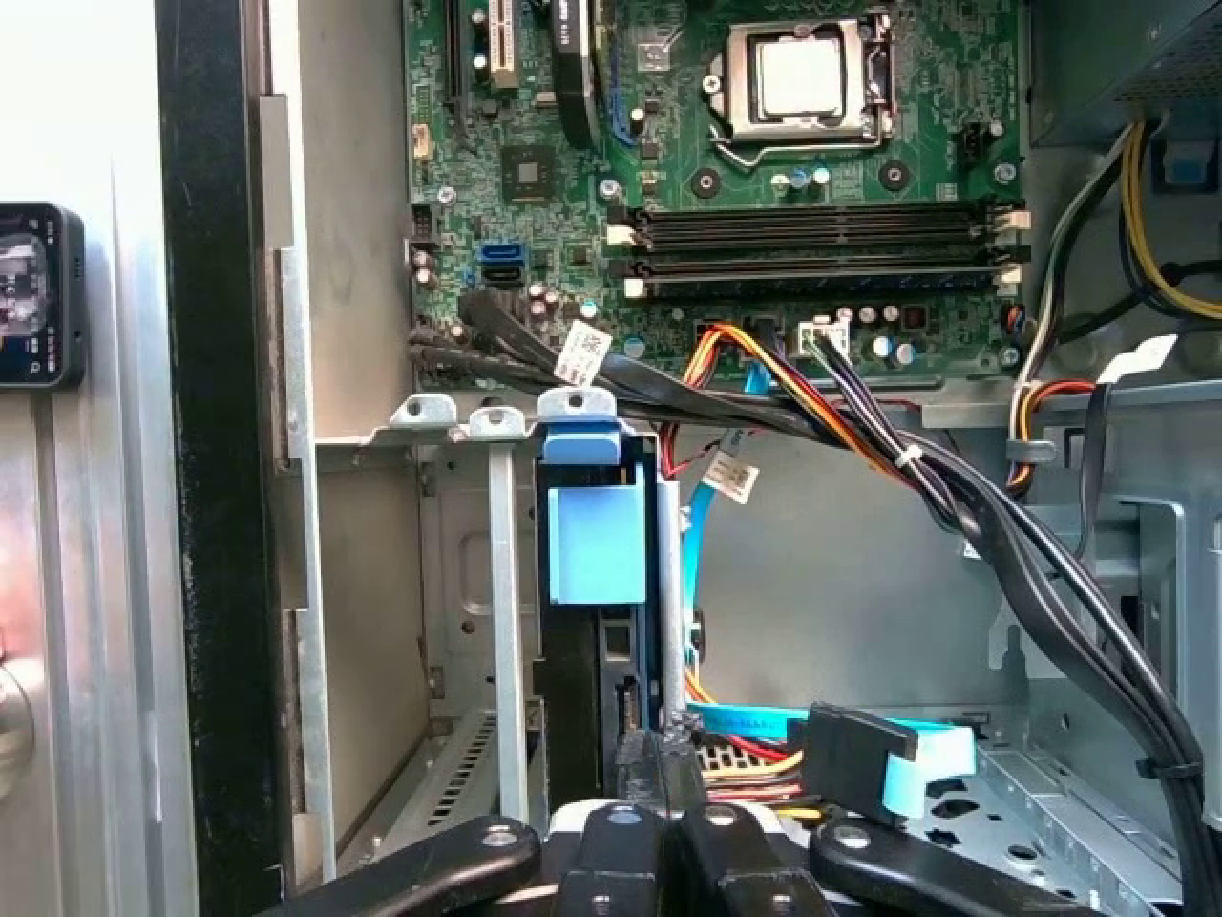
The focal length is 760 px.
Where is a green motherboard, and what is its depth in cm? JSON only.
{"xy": [503, 176], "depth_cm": 30.3}
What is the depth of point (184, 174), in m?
0.151
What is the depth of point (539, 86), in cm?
30.2
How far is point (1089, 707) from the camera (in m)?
0.270
